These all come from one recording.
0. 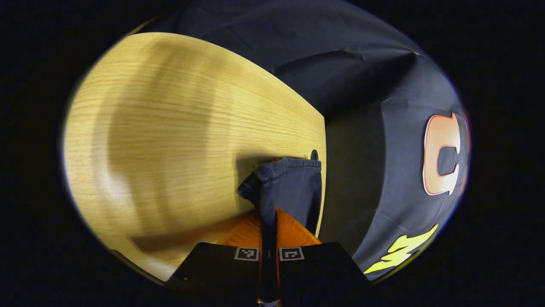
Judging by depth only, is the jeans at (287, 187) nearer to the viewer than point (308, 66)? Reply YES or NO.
YES
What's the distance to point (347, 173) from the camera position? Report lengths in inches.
12.9 inches
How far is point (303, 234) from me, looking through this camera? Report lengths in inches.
3.5 inches
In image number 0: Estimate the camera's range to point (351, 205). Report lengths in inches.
12.2 inches
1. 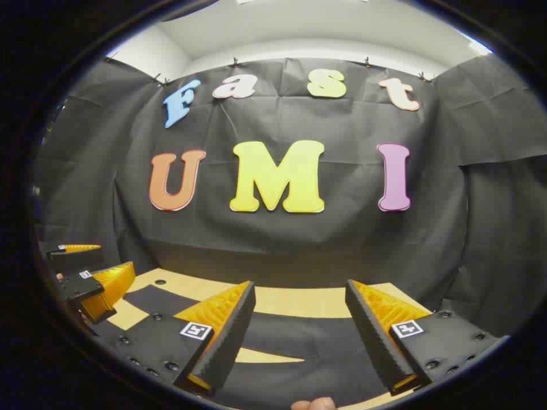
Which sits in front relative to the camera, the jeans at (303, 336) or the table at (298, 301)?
The jeans
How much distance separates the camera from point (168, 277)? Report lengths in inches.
28.5 inches
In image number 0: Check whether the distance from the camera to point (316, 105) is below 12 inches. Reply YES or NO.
NO
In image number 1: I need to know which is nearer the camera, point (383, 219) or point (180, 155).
Point (383, 219)
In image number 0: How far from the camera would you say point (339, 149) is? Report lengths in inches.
13.7 inches
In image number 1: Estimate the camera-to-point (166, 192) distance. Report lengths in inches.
29.1 inches
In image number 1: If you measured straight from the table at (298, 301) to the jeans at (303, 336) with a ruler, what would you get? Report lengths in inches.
8.7 inches
